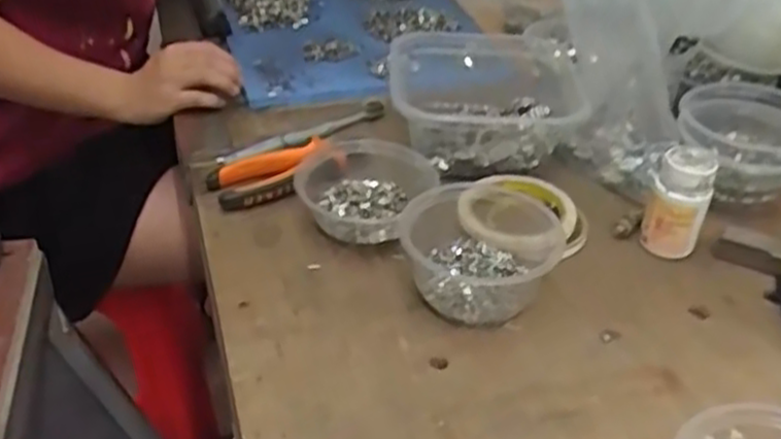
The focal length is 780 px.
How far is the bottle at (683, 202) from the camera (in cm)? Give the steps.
Opposite edges: (689, 145), (667, 258)
Real size ≈ 9.2 cm
Size in pixels = sqrt((689 - 667)^2 + (258 - 145)^2) = 115 px
Distance from the camera = focal length * real size / size in pixels = 780 * 9.2 / 115 = 62.4 cm
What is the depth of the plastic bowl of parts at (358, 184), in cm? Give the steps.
Opposite edges: (293, 184), (440, 184)
Real size ≈ 12.0 cm
Size in pixels = 440 - 293 = 147 px
Distance from the camera = focal length * real size / size in pixels = 780 * 12.0 / 147 = 63.7 cm
